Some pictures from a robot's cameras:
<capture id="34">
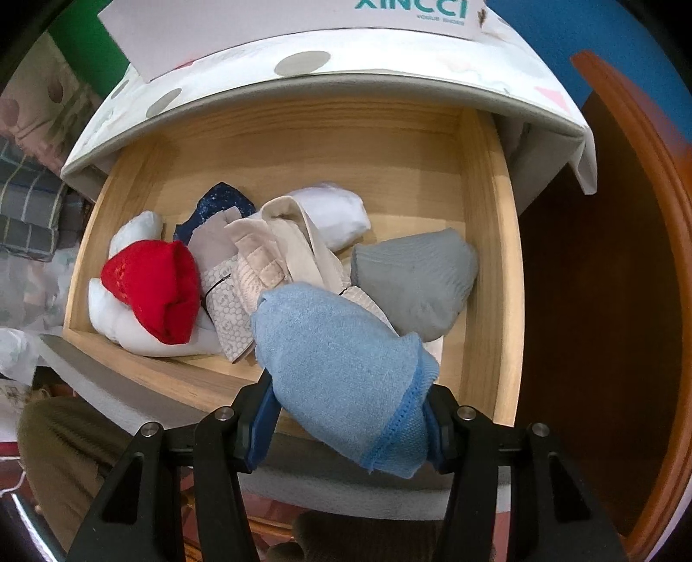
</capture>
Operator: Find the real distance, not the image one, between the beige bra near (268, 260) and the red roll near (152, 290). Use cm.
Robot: About 8.9 cm
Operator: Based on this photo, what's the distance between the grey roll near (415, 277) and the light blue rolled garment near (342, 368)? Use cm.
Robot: About 11.1 cm
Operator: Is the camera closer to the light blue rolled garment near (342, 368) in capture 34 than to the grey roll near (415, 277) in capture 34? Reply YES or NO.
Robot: YES
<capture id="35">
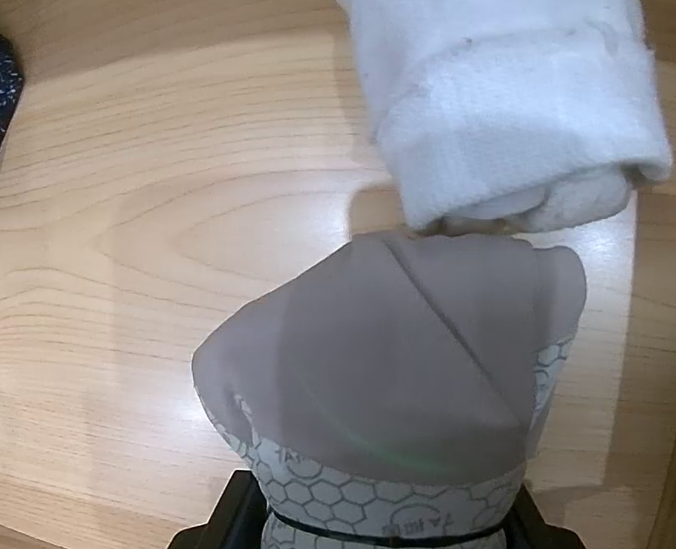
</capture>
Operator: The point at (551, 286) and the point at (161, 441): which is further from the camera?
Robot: The point at (161, 441)
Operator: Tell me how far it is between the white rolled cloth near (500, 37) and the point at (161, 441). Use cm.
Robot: About 17.0 cm
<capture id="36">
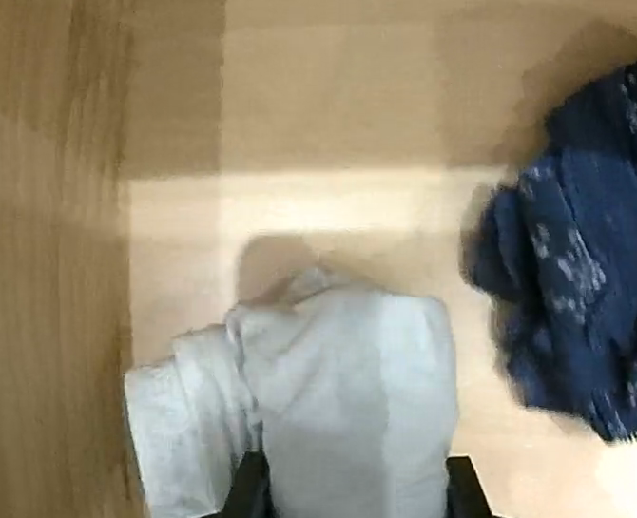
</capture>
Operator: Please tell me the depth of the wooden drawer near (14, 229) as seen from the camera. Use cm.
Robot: About 10.2 cm
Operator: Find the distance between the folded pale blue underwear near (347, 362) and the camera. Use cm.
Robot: About 10.5 cm
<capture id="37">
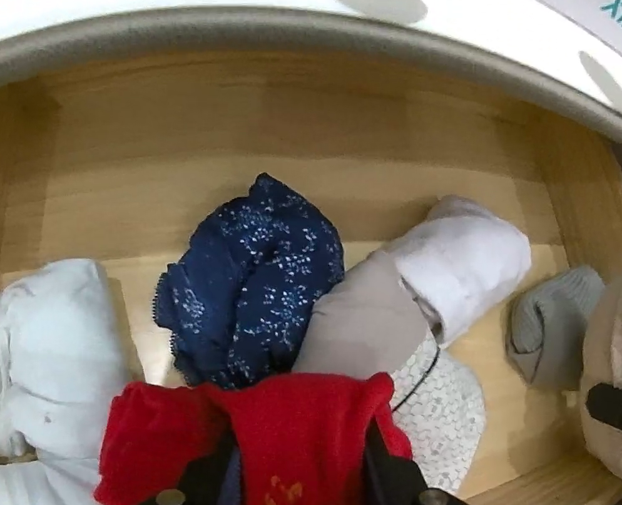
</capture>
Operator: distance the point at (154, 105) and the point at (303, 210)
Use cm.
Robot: About 12.3 cm
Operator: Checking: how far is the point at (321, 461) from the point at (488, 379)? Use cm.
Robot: About 16.6 cm
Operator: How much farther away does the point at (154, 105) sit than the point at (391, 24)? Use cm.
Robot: About 13.7 cm
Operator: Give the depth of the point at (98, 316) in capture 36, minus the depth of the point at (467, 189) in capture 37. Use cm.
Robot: -11.8 cm
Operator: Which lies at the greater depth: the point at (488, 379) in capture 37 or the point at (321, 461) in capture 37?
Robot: The point at (488, 379) in capture 37
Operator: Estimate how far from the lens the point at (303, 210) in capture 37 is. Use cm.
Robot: About 18.7 cm
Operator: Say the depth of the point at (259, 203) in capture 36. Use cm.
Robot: About 14.8 cm
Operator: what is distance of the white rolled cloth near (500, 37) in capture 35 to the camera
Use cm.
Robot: About 8.3 cm
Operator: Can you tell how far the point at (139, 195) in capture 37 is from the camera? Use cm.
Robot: About 19.6 cm
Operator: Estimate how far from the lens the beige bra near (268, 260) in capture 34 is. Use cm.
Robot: About 15.4 cm
